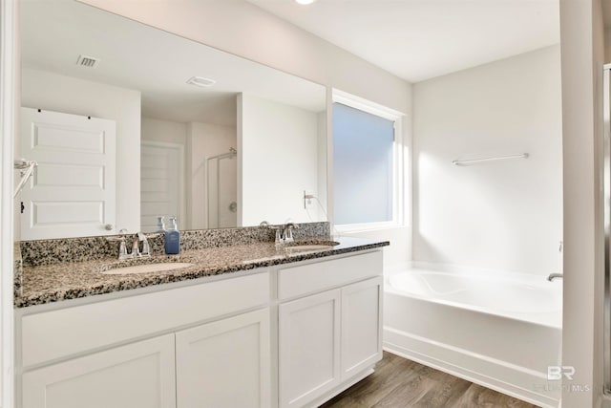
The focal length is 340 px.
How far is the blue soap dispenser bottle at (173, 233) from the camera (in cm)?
170.2
